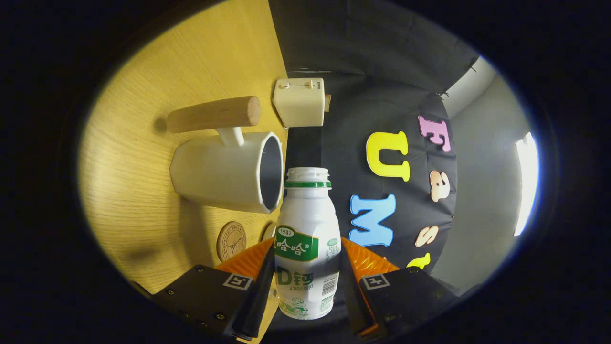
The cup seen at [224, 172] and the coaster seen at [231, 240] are 16.9 cm apart.
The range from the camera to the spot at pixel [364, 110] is 76.2 cm.
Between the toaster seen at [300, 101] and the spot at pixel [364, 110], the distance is 52.5 cm.
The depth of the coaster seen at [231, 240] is 20.8 cm.
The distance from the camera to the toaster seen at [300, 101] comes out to 40.7 cm.
